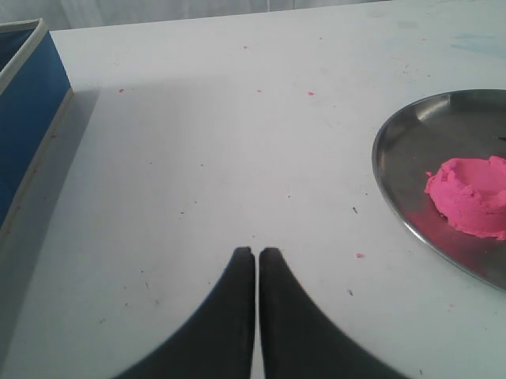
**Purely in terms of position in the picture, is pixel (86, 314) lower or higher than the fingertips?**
Lower

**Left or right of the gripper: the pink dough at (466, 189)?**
Right

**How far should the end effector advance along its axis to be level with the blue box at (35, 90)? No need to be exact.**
31 cm

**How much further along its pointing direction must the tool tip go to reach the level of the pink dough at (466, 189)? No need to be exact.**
16 cm

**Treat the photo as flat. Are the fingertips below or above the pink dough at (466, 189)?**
Below

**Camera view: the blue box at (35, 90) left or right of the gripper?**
Left

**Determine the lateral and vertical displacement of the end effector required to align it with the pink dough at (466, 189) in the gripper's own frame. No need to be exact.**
Right 15 cm; down 4 cm

